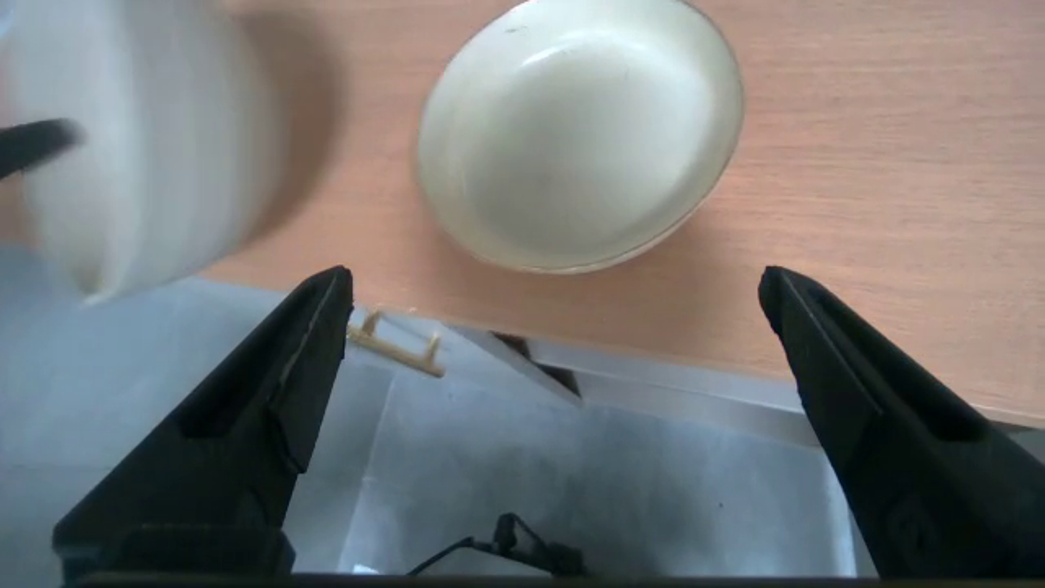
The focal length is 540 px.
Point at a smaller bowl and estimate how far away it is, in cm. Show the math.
Location: (582, 133)
Opposite edges: (418, 137), (738, 137)
Apparent size = 738 - 418 = 320 px
Physical size ≈ 15.5 cm
Distance from the camera = focal length * physical size / apparent size = 540 * 15.5 / 320 = 26.2 cm
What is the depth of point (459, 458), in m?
0.99
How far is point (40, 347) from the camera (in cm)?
49.1
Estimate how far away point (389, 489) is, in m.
1.02
